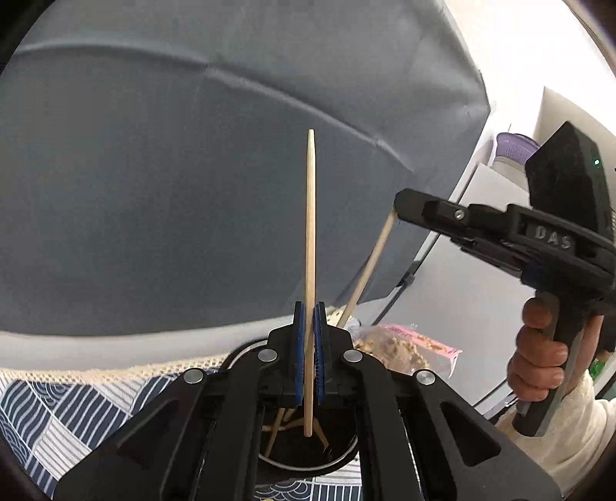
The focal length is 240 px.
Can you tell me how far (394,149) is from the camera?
295mm

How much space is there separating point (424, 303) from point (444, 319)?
85mm

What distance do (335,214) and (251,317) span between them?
19.9 cm

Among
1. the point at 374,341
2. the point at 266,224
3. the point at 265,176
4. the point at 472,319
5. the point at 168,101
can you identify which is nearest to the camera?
the point at 168,101

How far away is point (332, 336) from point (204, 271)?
0.646 ft

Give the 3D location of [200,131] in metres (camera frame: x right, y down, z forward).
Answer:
(-0.084, -0.094, 0.156)

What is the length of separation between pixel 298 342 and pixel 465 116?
1.727ft

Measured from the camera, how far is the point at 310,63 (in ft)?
0.539

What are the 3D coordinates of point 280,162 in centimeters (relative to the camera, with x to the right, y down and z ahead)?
(-2.6, -8.5, 21.6)

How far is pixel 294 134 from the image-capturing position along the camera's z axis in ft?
0.672

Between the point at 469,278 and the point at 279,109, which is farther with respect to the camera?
the point at 469,278

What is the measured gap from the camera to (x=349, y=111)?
0.220 m

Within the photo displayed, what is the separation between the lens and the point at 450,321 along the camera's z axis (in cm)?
58.3

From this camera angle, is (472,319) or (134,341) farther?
(472,319)

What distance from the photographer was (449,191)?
0.499 m

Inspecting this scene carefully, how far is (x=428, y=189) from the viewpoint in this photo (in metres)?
0.422

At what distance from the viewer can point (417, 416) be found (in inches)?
2.11

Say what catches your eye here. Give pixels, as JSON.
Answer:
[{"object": "dark round cup", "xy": [308, 468]}, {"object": "pale wooden chopstick", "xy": [310, 216]}]
